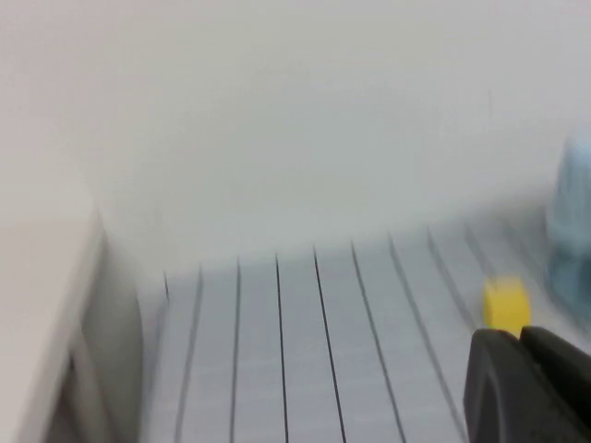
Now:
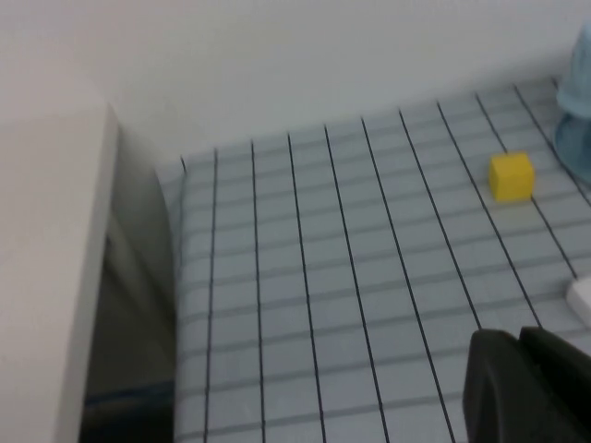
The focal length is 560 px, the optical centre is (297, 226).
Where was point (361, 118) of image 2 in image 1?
[351, 239]
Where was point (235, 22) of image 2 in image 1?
[231, 137]
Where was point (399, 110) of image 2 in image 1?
[389, 232]
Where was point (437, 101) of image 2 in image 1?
[427, 225]
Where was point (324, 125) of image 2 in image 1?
[313, 245]
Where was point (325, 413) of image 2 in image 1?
out of view
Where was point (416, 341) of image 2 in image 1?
out of view
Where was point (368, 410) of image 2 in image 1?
out of view
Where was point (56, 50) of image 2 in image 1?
[53, 151]
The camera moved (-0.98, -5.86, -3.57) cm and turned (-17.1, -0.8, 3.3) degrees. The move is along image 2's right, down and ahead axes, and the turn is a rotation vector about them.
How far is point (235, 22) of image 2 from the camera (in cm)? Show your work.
Match in image 1: (231, 137)
Lens distortion: small
With the camera's turn undone = (231, 137) rotated by (17.1, 0.8, -3.3) degrees = (222, -44)
Shift in y = -44 - 22 = -66 px
Pixels from centre = -44 - 226 = -270 px
Depth = (focal length * move down - pixels from centre * move ahead) / shift = (560 * (-5.86) - (-270) * (-3.57)) / (-66) = (-3281.6 - 963.9) / (-66) = -4245.5 / (-66) = 64.3 cm
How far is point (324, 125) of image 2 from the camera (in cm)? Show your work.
Match in image 1: (313, 245)
Lens distortion: small
With the camera's turn undone = (313, 245) rotated by (17.1, 0.8, -3.3) degrees = (318, 73)
Shift in y = 73 - 125 = -52 px
Pixels from centre = 73 - 226 = -153 px
Depth = (focal length * move down - pixels from centre * move ahead) / shift = (560 * (-5.86) - (-153) * (-3.57)) / (-52) = (-3281.6 - 546.21) / (-52) = -3827.81 / (-52) = 73.6 cm
